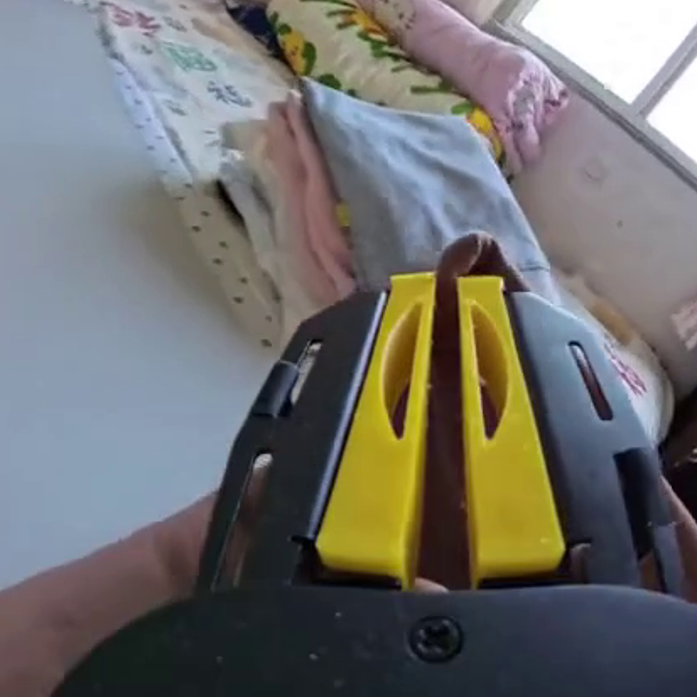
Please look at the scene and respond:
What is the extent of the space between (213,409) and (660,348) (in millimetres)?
1562

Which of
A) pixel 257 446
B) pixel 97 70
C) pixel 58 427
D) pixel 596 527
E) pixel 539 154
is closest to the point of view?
pixel 596 527

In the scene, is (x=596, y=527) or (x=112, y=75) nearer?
(x=596, y=527)

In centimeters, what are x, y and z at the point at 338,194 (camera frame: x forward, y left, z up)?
(56.2, 1.6, 18.6)

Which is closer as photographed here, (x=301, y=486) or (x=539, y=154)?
(x=301, y=486)

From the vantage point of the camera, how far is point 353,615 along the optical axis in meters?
0.055

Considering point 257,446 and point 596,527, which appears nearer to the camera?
point 596,527

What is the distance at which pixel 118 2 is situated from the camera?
1.041 metres

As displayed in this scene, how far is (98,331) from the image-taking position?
425 mm

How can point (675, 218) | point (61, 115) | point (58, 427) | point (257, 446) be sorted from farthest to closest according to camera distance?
point (675, 218) → point (61, 115) → point (58, 427) → point (257, 446)

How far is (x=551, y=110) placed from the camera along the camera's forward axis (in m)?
1.369

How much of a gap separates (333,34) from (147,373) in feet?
4.526

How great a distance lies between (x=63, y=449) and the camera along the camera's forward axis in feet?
1.104

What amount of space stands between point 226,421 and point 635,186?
1.621 metres

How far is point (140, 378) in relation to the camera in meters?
0.420

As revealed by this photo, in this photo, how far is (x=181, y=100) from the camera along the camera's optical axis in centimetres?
85.2

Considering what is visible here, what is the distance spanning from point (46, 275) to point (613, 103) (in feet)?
6.066

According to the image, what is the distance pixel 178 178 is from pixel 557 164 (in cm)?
147.2

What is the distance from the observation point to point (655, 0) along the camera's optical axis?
4.286ft

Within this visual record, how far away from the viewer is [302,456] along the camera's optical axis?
8.1 cm

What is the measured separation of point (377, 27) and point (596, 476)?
1.756 metres

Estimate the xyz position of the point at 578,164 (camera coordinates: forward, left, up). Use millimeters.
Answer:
(1533, -851, 681)

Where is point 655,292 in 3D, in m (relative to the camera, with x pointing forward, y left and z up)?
(1.420, -1.073, 0.169)
